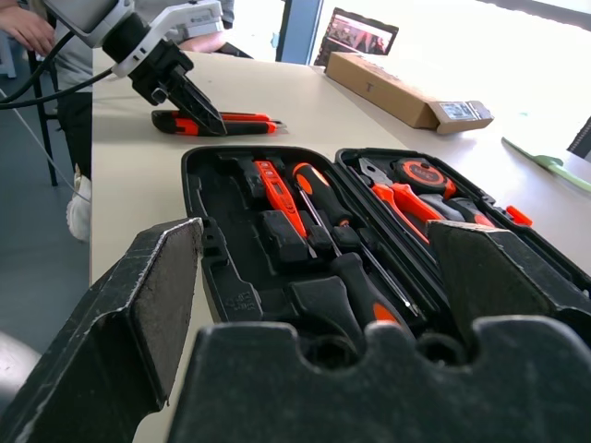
Query: What distance separates the spot at (356, 326) from the camera?
Result: 20.6cm
Query: From where the camera is, is the spot at (391, 120) the more distant one compared to the spot at (428, 209)?
Result: yes
Query: Distance from camera to the spot at (366, 232) minus distance to the spot at (336, 278): what is it?
Result: 4.6cm
Query: How far apart, point to point, are the spot at (391, 120) and the spot at (217, 178)?
Result: 40.1cm
